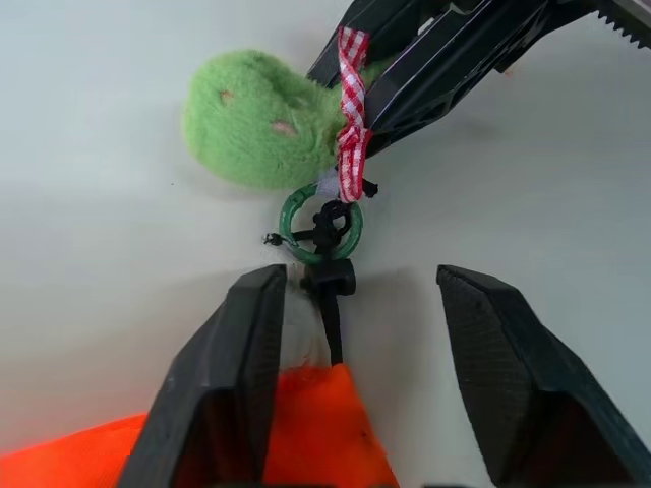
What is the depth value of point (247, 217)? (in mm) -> 115mm
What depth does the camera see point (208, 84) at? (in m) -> 0.094m
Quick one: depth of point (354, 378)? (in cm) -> 10.0cm
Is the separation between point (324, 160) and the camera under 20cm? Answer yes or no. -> yes
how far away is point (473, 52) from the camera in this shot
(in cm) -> 9.4cm
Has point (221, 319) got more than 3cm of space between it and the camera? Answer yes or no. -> yes
